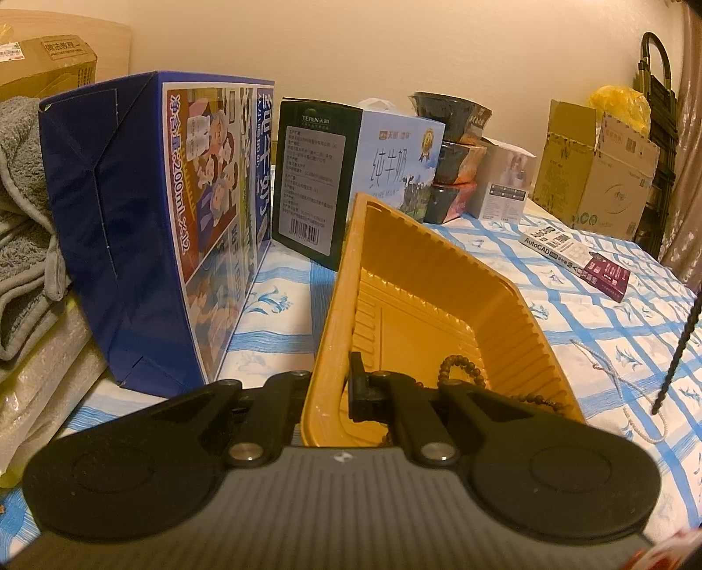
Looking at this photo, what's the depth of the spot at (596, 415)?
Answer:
That's 23 centimetres.
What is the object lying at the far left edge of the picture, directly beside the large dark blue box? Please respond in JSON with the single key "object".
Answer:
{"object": "grey towel"}
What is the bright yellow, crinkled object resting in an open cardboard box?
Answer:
A plastic bag
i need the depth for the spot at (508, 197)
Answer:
I'd estimate 68 centimetres.
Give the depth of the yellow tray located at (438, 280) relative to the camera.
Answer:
Around 34 centimetres.
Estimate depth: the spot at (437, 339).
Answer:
It's about 30 centimetres away.
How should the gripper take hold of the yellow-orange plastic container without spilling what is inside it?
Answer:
Grip it firmly by the rim and keep it level while lifting so that the beaded strand inside does not slide out.
